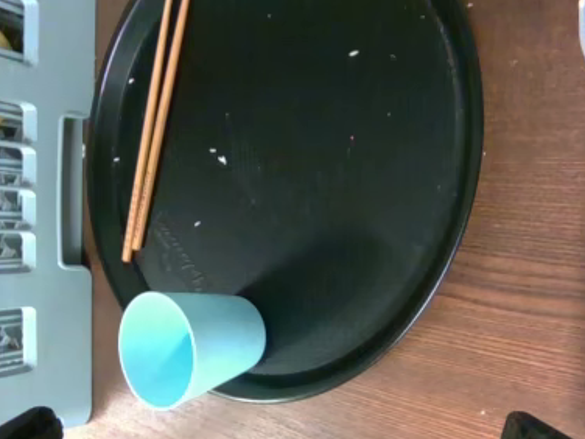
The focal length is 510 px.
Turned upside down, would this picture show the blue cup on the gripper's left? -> no
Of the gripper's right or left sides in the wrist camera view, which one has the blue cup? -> left
